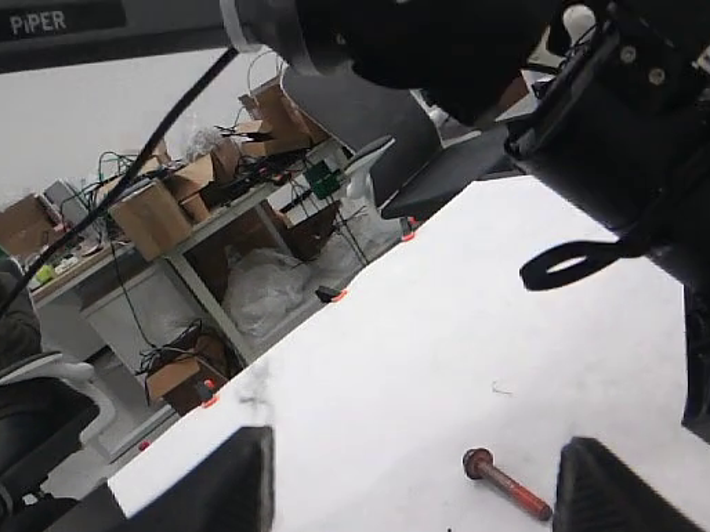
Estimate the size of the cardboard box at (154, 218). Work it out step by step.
True size ≈ 20.6 cm
Edge pixels: (129, 236), (177, 203)
Size in the image = √((177 - 129)² + (236 - 203)²) = 58 px
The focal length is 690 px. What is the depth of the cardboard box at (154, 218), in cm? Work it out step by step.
Depth = focal length × true size / size in the image = 690 × 20.6 / 58 = 245.1 cm
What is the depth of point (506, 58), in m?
0.240
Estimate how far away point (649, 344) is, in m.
0.461
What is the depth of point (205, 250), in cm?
313.0
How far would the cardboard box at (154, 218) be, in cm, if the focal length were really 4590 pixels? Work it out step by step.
Depth = focal length × true size / size in the image = 4590 × 20.6 / 58 = 1630.2 cm
